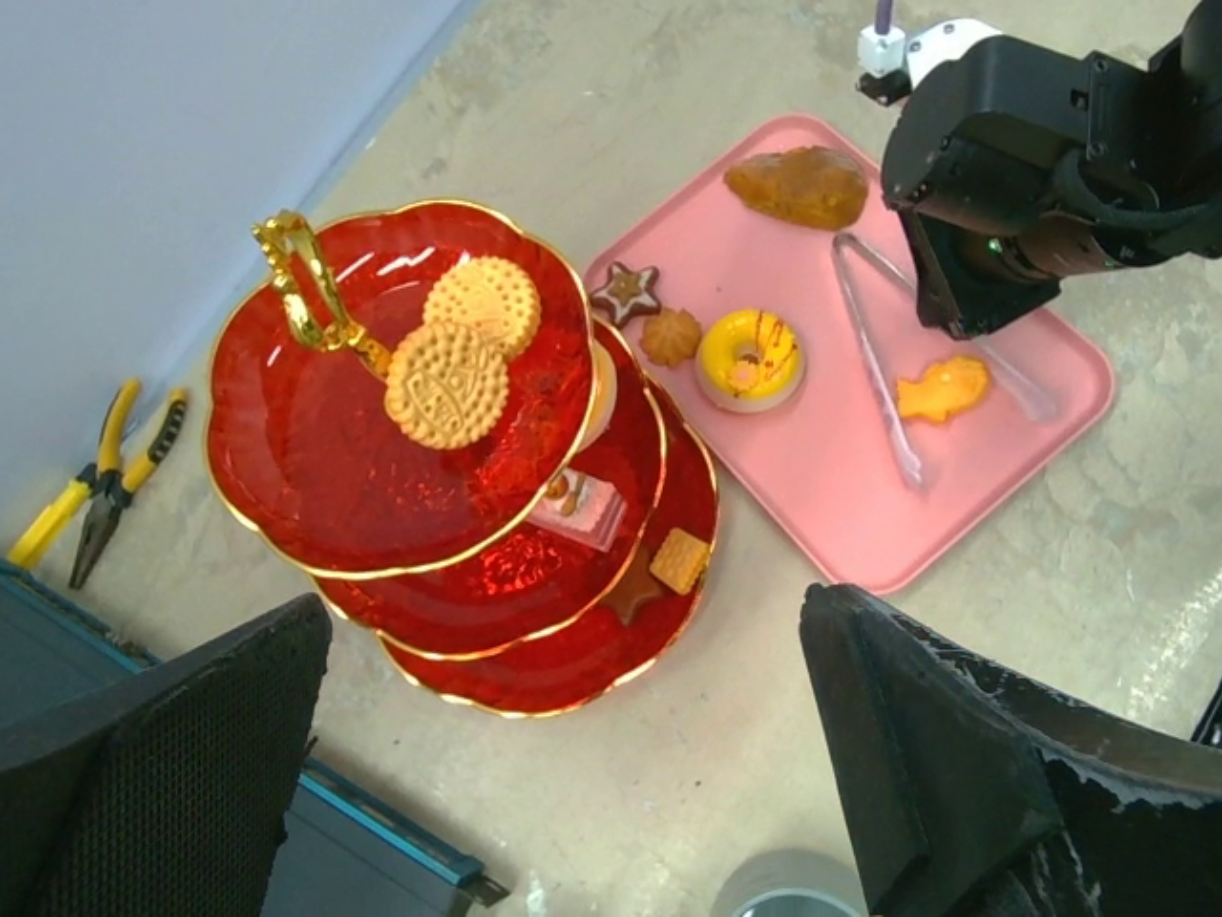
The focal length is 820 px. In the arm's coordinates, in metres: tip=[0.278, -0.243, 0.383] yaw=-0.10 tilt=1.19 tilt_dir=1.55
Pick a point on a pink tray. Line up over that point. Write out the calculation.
Pink tray: pixel (808, 457)
Going straight down, the gripper lands at: (726, 716)
Gap right in the picture ≈ 0.060 m
Gap up in the picture ≈ 0.157 m
Picture right, in the arm's axes = (cos(yaw), sin(yaw)) = (cos(-0.10), sin(-0.10)) = (0.995, -0.100)
Picture up, in the arm's axes = (-sin(yaw), cos(yaw)) = (0.100, 0.995)
Move = gap right × picture right + gap up × picture up = 0.060 × (0.995, -0.100) + 0.157 × (0.100, 0.995) = (0.075, 0.150) m
Target = tip + move = (0.278, -0.243) + (0.075, 0.150) = (0.353, -0.093) m
Length of the move = √(0.075² + 0.150²) = 0.168 m
Lined up before the move (within 0.02 m)? 0.168 ≥ 0.02, so no
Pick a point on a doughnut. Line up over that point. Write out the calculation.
Doughnut: pixel (753, 358)
Going straight down, the gripper lands at: (726, 716)
Gap right in the picture ≈ 0.029 m
Gap up in the picture ≈ 0.224 m
Picture right, in the arm's axes = (cos(yaw), sin(yaw)) = (cos(-0.10), sin(-0.10)) = (0.995, -0.100)
Picture up, in the arm's axes = (-sin(yaw), cos(yaw)) = (0.100, 0.995)
Move = gap right × picture right + gap up × picture up = 0.029 × (0.995, -0.100) + 0.224 × (0.100, 0.995) = (0.051, 0.220) m
Target = tip + move = (0.278, -0.243) + (0.051, 0.220) = (0.329, -0.023) m
Length of the move = √(0.051² + 0.220²) = 0.226 m
Lined up before the move (within 0.02 m)? 0.226 ≥ 0.02, so no
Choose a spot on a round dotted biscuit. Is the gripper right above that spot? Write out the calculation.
Round dotted biscuit: pixel (449, 371)
Going straight down, the gripper lands at: (726, 716)
Gap right in the picture ≈ -0.079 m
Gap up in the picture ≈ 0.111 m
Picture right, in the arm's axes = (cos(yaw), sin(yaw)) = (cos(-0.10), sin(-0.10)) = (0.995, -0.100)
Picture up, in the arm's axes = (-sin(yaw), cos(yaw)) = (0.100, 0.995)
Move = gap right × picture right + gap up × picture up = -0.079 × (0.995, -0.100) + 0.111 × (0.100, 0.995) = (-0.068, 0.118) m
Target = tip + move = (0.278, -0.243) + (-0.068, 0.118) = (0.210, -0.125) m
Length of the move = √((-0.068)² + 0.118²) = 0.136 m
Lined up (within 0.02 m)? 0.136 ≥ 0.02, so no
